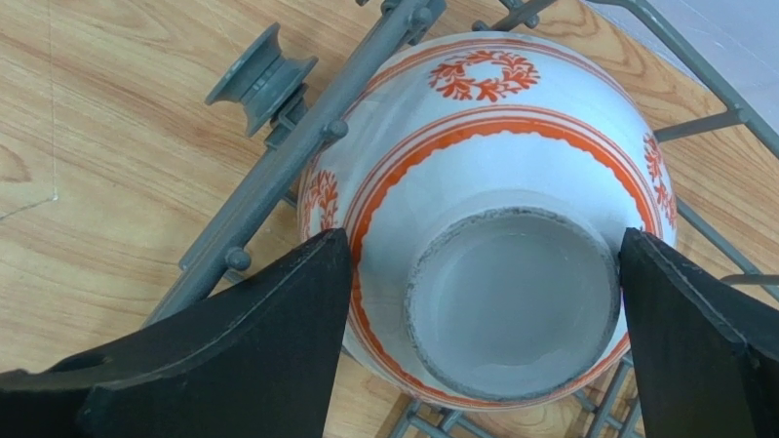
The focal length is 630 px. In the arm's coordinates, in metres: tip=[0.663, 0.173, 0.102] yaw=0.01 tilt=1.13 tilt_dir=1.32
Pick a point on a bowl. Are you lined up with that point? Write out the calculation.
Bowl: pixel (488, 179)
Spot straight below the gripper: (481, 247)
Gap right in the image ≈ -0.006 m
Gap up in the image ≈ 0.013 m
Image right, in the arm's axes = (cos(yaw), sin(yaw)) = (cos(0.01), sin(0.01)) = (1.000, 0.010)
Image up, in the arm's axes = (-sin(yaw), cos(yaw)) = (-0.010, 1.000)
Move = gap right × image right + gap up × image up = -0.006 × (1.000, 0.010) + 0.013 × (-0.010, 1.000) = (-0.006, 0.013) m
Goal = tip + move = (0.663, 0.173) + (-0.006, 0.013) = (0.657, 0.186) m
Length of the move = √((-0.006)² + 0.013²) = 0.014 m
Lined up (within 0.02 m)? 0.014 < 0.02, so yes
